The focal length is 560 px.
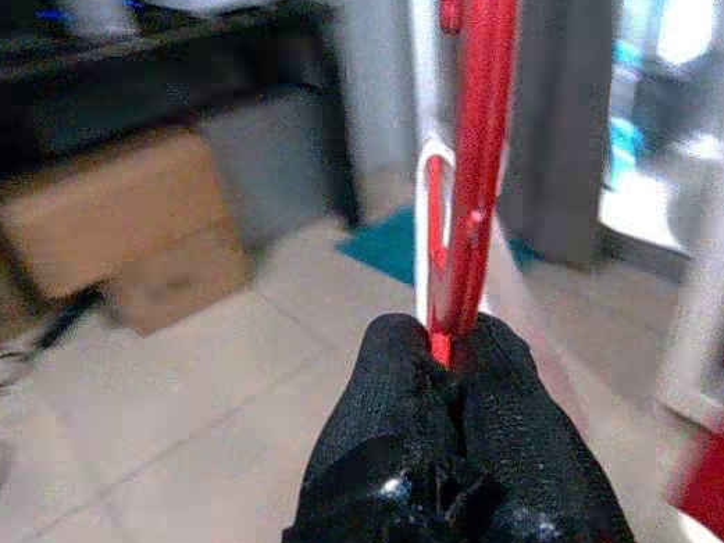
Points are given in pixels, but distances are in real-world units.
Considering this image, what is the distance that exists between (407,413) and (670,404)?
1.087m

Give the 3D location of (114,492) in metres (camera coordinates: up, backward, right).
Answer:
(-0.404, -1.039, -0.452)

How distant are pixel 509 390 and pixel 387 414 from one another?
16 mm

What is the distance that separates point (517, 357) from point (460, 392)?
11 mm

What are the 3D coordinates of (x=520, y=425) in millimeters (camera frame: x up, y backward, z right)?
(-18, -65, 19)

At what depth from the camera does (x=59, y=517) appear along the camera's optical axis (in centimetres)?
101.5

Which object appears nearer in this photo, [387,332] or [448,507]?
[448,507]

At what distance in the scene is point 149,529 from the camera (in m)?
0.962

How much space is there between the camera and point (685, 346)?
2.971 ft

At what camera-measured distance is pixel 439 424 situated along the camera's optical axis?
0.218 ft

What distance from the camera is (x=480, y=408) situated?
0.226 feet

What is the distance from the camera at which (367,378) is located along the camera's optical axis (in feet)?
0.244

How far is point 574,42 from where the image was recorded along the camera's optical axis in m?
1.062

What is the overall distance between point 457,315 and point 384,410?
0.074 feet

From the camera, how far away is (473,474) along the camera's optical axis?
0.062 m
